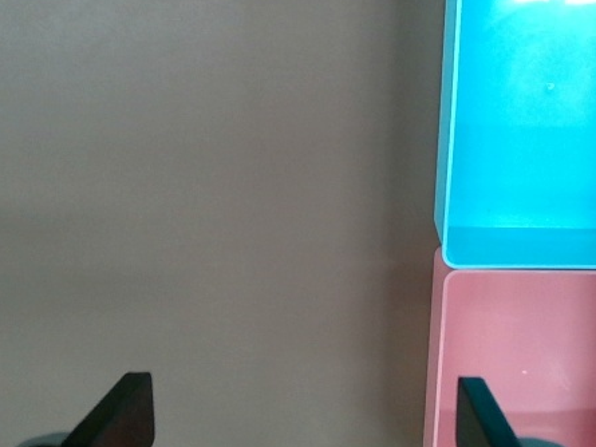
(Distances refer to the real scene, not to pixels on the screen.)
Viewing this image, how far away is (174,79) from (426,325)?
0.38 meters

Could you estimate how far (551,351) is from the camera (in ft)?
1.90

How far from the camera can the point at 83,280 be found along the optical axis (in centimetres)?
60.0

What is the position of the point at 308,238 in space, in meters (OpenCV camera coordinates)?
(0.013, 0.016, 0.567)

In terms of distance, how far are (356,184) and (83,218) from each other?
29.7cm

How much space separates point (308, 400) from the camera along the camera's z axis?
2.042 feet

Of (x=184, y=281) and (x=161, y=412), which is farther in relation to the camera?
(x=161, y=412)

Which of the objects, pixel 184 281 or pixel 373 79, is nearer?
pixel 373 79

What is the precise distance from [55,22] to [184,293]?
309 millimetres

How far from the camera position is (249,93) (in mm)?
528

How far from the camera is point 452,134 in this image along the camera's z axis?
1.436 feet

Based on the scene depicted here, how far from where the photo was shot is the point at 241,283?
0.59 meters

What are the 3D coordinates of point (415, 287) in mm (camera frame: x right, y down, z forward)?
(132, 71, 573)

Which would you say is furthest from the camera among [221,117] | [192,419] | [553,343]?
[192,419]

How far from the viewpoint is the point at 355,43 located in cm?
50.6

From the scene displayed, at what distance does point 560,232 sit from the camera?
53.3cm

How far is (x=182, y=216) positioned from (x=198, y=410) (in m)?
0.24

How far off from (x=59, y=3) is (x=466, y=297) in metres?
0.52

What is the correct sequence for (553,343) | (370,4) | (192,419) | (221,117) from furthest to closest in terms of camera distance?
1. (192,419)
2. (553,343)
3. (221,117)
4. (370,4)

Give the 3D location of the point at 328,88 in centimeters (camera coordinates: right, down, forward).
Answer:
(3.2, -13.7, 52.1)

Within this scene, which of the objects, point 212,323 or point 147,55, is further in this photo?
point 212,323

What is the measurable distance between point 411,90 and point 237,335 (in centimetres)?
33.3

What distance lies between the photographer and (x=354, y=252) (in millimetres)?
567
